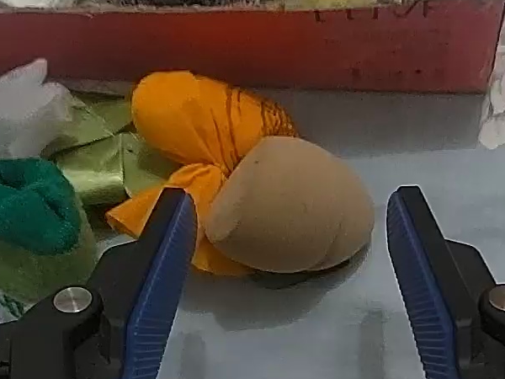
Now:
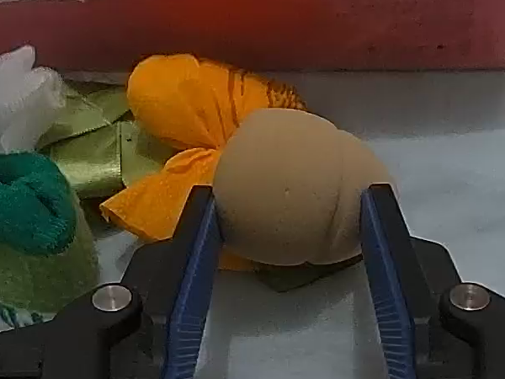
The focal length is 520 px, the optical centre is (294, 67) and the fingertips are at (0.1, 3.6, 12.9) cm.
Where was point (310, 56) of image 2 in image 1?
[298, 76]
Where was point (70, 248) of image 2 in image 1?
[75, 249]
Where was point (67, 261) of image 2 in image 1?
[73, 259]
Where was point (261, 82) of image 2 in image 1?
[255, 102]
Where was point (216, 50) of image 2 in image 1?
[211, 67]
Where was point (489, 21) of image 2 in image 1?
[463, 51]
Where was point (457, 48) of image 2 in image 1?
[433, 74]
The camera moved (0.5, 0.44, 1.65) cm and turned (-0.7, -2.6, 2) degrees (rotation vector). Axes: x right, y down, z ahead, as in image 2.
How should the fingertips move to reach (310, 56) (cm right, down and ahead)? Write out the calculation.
Same point in image 1: (298, 76)
Lens distortion: too large to triangulate
Depth by eye ≈ 17.8 cm
Right of the camera = (x - centre x) × depth / focal length = (310 - 294) × 17.8 / 520 = 0.5 cm
Down from the camera = (y - centre y) × depth / focal length = (56 - 67) × 17.8 / 520 = -0.4 cm
Offset = (right, down, depth) - fingertips = (0.5, -0.4, 17.8) - (0.1, 3.6, 12.9) = (0.4, -4.0, 4.9) cm
If I closed now, would that point be between the fingertips? no
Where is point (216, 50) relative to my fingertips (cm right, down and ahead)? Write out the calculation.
Same point in image 1: (211, 67)
Lens distortion: small
Without the rotation = (211, 67) rotated by (0.7, 2.6, -2) degrees = (235, 63)
Parallax in x = 235 - 216 = 19 px
Pixels from centre = 235 - 294 = -59 px
Depth = (focal length × move right - pixels from centre × move ahead) / parallax = (520 × 0.5 - (-59) × 1.65) / 19 = (260 - (-97.35)) / 19 = 357.35 / 19 = 18.8 cm
Right of the camera = (x - centre x) × depth / focal length = (216 - 294) × 18.8 / 520 = -2.8 cm
Down from the camera = (y - centre y) × depth / focal length = (50 - 67) × 18.8 / 520 = -0.6 cm
Offset = (right, down, depth) - fingertips = (-2.8, -0.6, 18.8) - (0.1, 3.6, 12.9) = (-2.9, -4.2, 5.9) cm
If I closed now, would that point be between the fingertips? no
